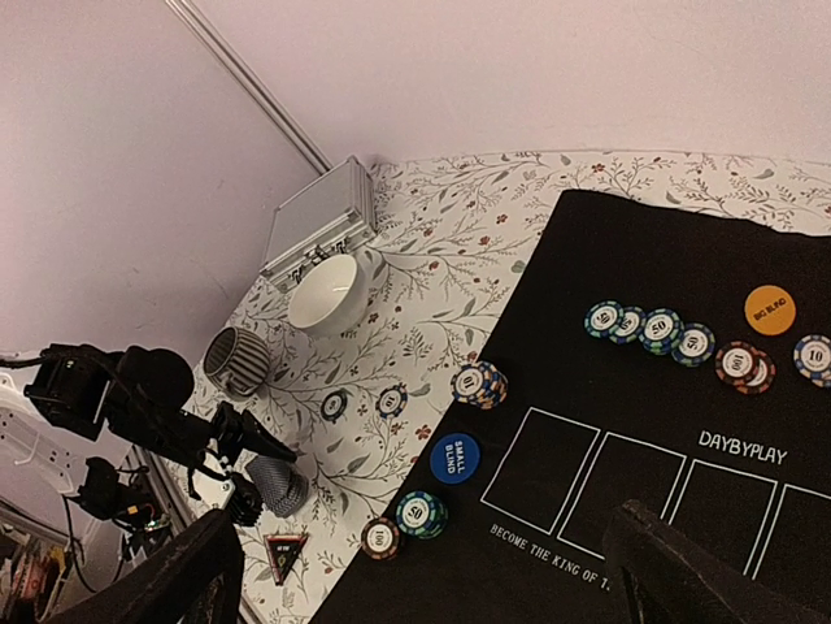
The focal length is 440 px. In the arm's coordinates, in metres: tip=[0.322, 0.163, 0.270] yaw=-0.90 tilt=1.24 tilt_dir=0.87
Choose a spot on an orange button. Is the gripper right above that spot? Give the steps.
Orange button: at (769, 306)
Spot straight below the gripper: (602, 592)
Error right in the picture ≈ 0.203 m
Error up in the picture ≈ 0.177 m
Picture right, in the arm's axes = (cos(yaw), sin(yaw)) = (cos(-0.90), sin(-0.90)) = (0.622, -0.783)
Picture up, in the arm's axes = (-sin(yaw), cos(yaw)) = (0.783, 0.622)
Move = error right × picture right + error up × picture up = 0.203 × (0.622, -0.783) + 0.177 × (0.783, 0.622) = (0.265, -0.049) m
Target = tip + move = (0.322, 0.163) + (0.265, -0.049) = (0.587, 0.114) m
Length of the move = √(0.265² + (-0.049)²) = 0.269 m
Lined up (within 0.02 m)? 0.269 ≥ 0.02, so no
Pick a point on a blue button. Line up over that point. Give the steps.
Blue button: at (455, 458)
Spot straight below the gripper: (602, 592)
Error right in the picture ≈ -0.110 m
Error up in the picture ≈ 0.142 m
Picture right, in the arm's axes = (cos(yaw), sin(yaw)) = (cos(-0.90), sin(-0.90)) = (0.622, -0.783)
Picture up, in the arm's axes = (-sin(yaw), cos(yaw)) = (0.783, 0.622)
Move = error right × picture right + error up × picture up = -0.110 × (0.622, -0.783) + 0.142 × (0.783, 0.622) = (0.043, 0.174) m
Target = tip + move = (0.322, 0.163) + (0.043, 0.174) = (0.365, 0.337) m
Length of the move = √(0.043² + 0.174²) = 0.179 m
Lined up before moving (within 0.02 m)? 0.179 ≥ 0.02, so no
